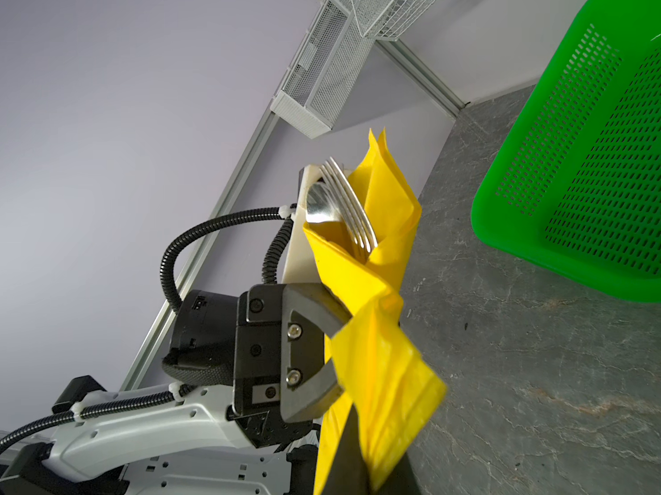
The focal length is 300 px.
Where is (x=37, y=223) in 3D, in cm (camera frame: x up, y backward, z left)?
(4.0, -59.5, 50.1)

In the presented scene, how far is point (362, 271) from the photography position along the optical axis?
0.11 meters

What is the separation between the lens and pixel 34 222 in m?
0.59

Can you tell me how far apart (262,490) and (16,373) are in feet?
1.71

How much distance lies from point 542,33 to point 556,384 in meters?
0.52

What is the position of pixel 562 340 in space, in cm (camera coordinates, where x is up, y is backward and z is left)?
(-10.0, -31.3, -26.6)

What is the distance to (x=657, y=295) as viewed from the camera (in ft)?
0.63

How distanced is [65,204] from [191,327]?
0.53 metres

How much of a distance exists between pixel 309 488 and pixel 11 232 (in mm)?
629

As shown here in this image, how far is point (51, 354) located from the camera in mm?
625

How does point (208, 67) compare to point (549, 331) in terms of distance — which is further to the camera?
point (208, 67)

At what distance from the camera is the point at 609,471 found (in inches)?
9.43

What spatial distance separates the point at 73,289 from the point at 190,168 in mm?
291

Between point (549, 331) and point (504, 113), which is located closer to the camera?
point (549, 331)

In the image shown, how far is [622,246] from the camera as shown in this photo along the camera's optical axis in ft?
0.95

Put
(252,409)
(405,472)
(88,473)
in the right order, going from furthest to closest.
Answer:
1. (88,473)
2. (252,409)
3. (405,472)

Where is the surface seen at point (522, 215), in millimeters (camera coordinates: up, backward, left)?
(42, -390, -270)

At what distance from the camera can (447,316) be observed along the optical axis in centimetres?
48.5

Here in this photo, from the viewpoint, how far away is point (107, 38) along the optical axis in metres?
0.58

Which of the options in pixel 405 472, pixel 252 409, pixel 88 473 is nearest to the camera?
pixel 405 472

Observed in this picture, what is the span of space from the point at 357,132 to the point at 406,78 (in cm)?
18.2

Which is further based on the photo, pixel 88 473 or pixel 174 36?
pixel 174 36

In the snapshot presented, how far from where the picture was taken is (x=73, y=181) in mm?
599
